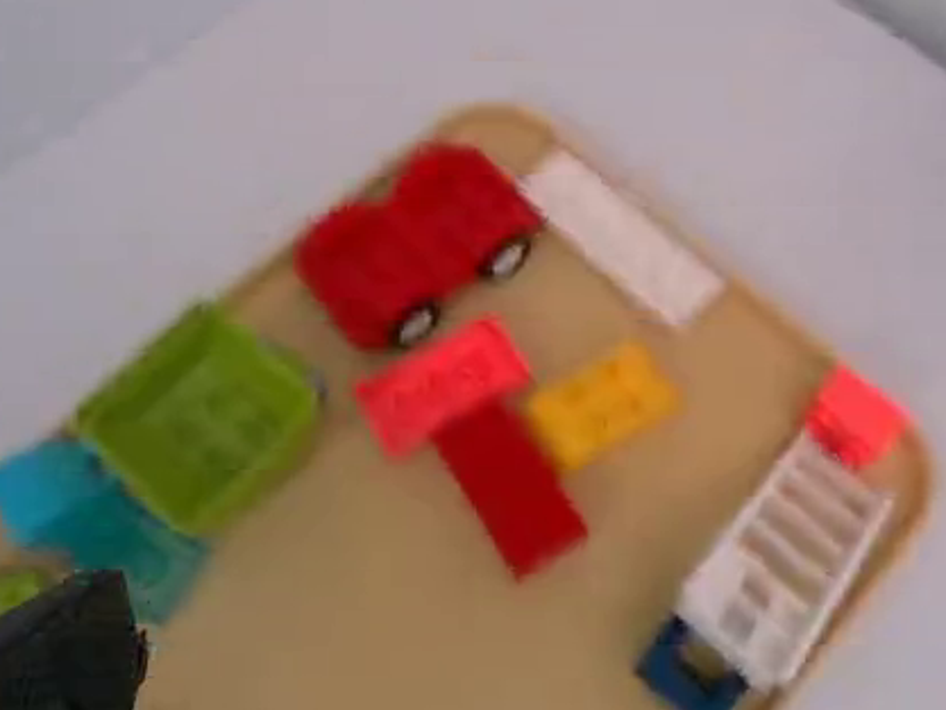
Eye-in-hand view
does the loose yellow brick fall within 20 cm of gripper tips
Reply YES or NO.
NO
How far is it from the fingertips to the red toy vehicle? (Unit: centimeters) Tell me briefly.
Looks like 28.7 cm.
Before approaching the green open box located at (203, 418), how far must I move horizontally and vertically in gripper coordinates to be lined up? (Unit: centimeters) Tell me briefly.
Move 14.0 cm left and 12.2 cm down.
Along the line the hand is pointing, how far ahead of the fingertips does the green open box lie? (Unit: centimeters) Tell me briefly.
21.2 cm more.
